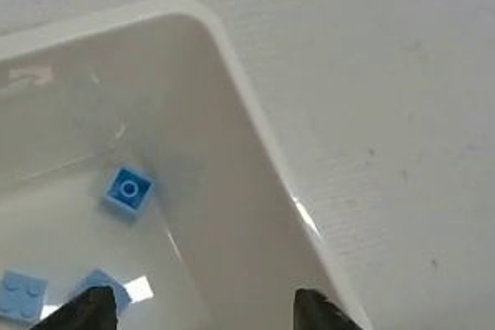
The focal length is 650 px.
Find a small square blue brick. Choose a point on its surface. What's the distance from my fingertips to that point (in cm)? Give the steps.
Where the fingertips would meet: pixel (212, 303), depth ≈ 14.9 cm
Small square blue brick: pixel (22, 294), depth ≈ 23.0 cm
Ahead = object depth - fingertip depth = 23.0 - 14.9 = 8.1 cm
Right of the fingertips ≈ -7.1 cm
Down from the fingertips ≈ 0.6 cm
Total distance = √(ahead² + right² + down²) = √(8.1² + (-7.1)² + 0.6²) = 10.8 cm
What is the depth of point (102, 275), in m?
0.249
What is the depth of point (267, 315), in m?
0.216
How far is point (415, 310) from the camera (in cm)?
29.0
